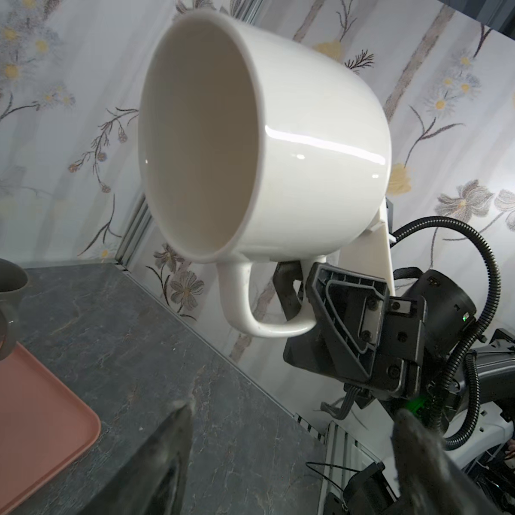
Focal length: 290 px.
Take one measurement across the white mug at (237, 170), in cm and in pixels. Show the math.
Actual size ≈ 10.9 cm
Edge pixels: (139, 121), (361, 232)
Size in the image = √((361 - 139)² + (232 - 121)²) = 248 px
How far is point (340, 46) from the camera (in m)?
0.71
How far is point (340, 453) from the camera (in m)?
0.66
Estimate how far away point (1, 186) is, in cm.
51.5
